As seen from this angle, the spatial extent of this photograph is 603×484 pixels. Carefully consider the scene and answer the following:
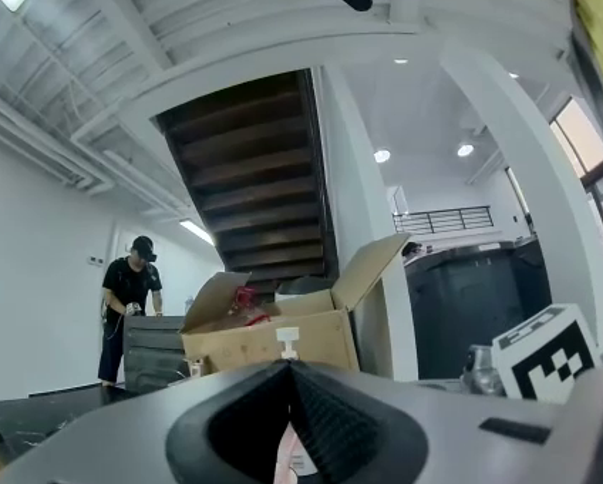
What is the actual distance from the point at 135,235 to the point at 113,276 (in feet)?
5.411

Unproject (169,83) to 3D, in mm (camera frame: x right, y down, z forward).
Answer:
(-902, -1157, 1181)

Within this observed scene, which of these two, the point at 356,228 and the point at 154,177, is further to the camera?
the point at 154,177

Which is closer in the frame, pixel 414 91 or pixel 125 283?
pixel 125 283

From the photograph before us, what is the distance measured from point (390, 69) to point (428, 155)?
10.838 ft

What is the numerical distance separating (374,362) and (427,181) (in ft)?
25.567

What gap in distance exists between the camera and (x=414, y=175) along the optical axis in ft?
21.455

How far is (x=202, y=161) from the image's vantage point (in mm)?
1885

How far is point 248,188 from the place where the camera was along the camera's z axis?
2.110 meters

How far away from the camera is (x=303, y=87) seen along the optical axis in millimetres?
1498

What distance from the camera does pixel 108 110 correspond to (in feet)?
3.721

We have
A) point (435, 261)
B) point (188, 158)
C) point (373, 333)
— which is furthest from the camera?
point (188, 158)

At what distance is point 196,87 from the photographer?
128.0 cm

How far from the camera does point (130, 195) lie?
2.596 meters

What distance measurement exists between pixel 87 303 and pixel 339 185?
9.580 ft

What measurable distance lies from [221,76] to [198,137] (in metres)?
0.685

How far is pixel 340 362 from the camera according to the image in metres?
0.504

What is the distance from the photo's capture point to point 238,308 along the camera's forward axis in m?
1.052

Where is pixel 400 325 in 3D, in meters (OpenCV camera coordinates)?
(0.371, 0.303, 0.735)

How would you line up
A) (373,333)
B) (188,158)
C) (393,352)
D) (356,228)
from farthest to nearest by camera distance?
(188,158) → (356,228) → (373,333) → (393,352)

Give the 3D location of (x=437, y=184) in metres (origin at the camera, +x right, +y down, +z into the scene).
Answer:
(4.842, -2.080, 7.015)

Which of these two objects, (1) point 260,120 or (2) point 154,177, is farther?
(2) point 154,177

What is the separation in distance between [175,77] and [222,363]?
1762 millimetres
